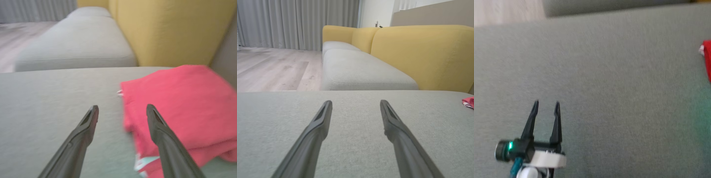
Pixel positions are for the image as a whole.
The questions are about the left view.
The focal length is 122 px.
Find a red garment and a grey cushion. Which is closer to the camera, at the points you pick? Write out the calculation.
Red garment: pixel (189, 108), depth ~ 17.8 cm
Grey cushion: pixel (36, 104), depth ~ 22.4 cm
Comparison: 17.8 < 22.4
Closer: red garment
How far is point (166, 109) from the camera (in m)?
0.176
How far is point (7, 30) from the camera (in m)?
2.222
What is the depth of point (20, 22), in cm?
283.2
